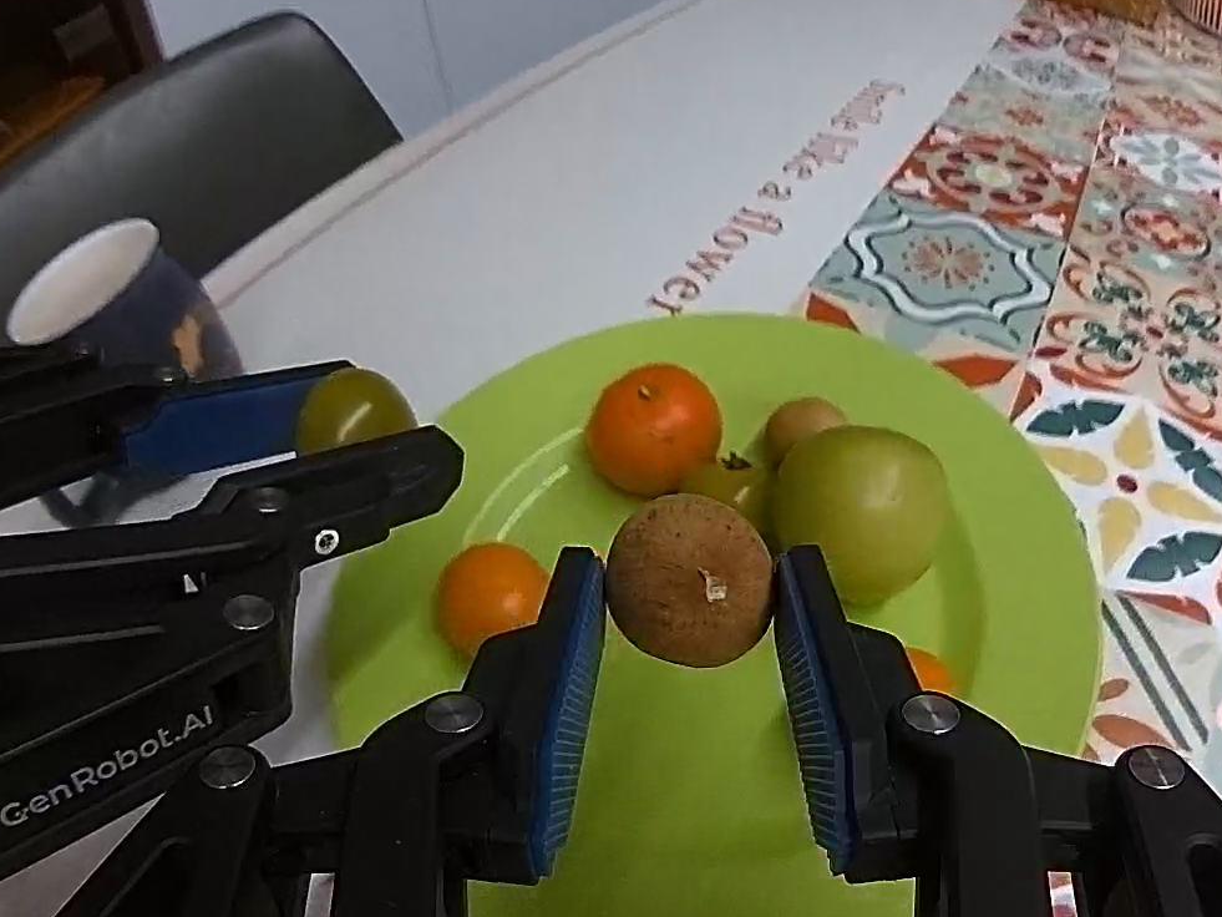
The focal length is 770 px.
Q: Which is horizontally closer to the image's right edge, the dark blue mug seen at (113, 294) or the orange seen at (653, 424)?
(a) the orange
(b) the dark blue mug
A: (a) the orange
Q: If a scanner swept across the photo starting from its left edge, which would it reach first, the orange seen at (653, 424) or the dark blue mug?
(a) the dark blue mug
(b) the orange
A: (a) the dark blue mug
